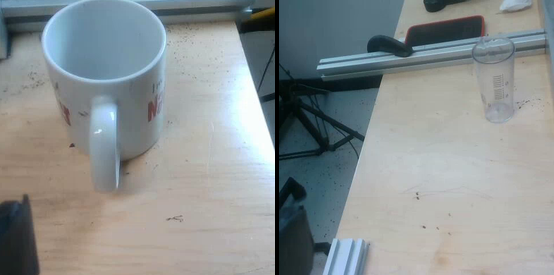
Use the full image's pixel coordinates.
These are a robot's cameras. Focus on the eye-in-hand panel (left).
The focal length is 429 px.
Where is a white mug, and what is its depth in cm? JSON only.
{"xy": [105, 68], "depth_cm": 35.9}
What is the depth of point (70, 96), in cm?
28.3
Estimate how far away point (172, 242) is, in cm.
30.6
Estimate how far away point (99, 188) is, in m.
0.291
